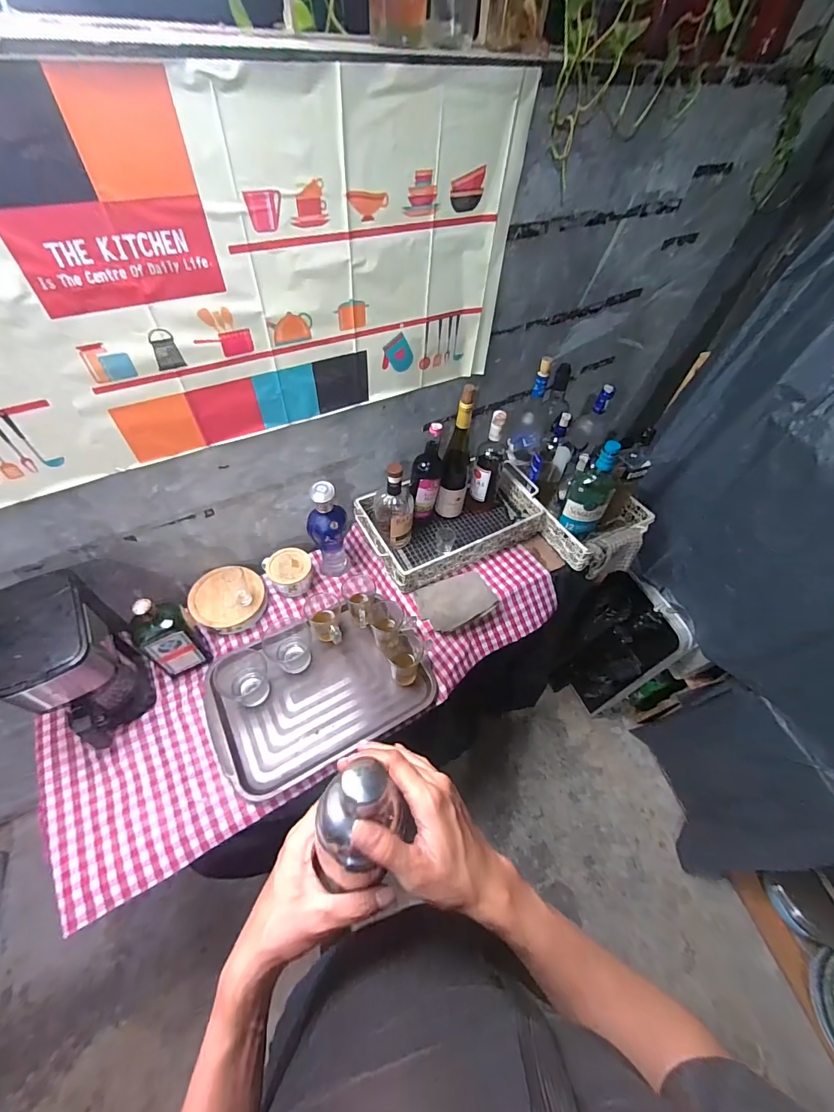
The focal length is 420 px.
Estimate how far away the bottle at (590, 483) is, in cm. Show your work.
Opposite edges: (615, 440), (573, 535)
True size ≈ 24.3 cm
Size in the image = √((615 - 573)² + (535 - 440)²) = 104 px
Depth = focal length × true size / size in the image = 420 × 24.3 / 104 = 98.1 cm
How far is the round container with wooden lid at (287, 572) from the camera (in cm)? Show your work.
Opposite edges: (262, 567), (312, 567)
True size ≈ 11.7 cm
Size in the image = 312 - 262 = 50 px
Depth = focal length × true size / size in the image = 420 × 11.7 / 50 = 98.3 cm
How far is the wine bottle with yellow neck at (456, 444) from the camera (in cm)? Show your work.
Opposite edges: (469, 385), (447, 520)
True size ≈ 32.1 cm
Size in the image = √((469 - 447)² + (520 - 385)²) = 137 px
Depth = focal length × true size / size in the image = 420 × 32.1 / 137 = 98.4 cm
